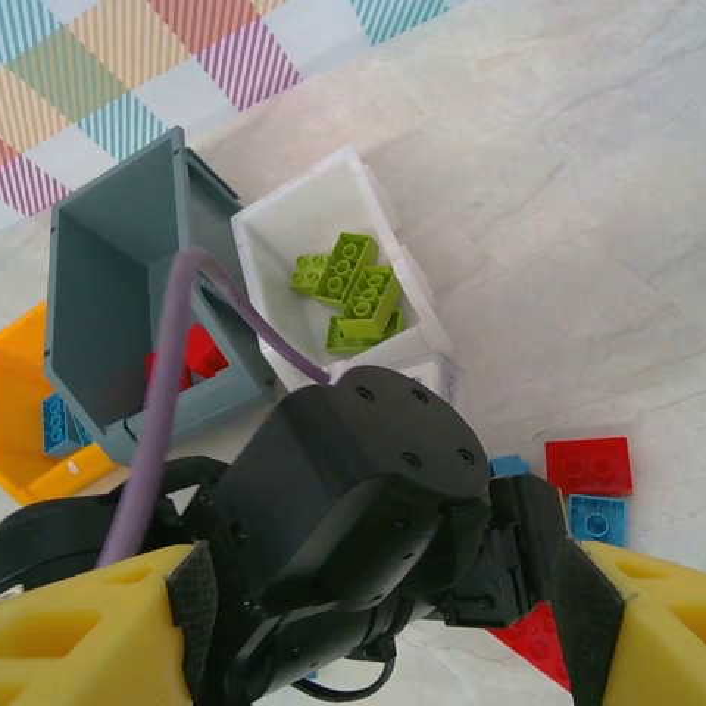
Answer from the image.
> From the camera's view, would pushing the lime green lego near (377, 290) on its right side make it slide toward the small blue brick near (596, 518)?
no
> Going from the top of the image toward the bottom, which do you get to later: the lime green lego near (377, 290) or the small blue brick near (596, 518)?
the small blue brick
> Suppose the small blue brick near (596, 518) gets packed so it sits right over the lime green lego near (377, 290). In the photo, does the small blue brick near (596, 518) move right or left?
left
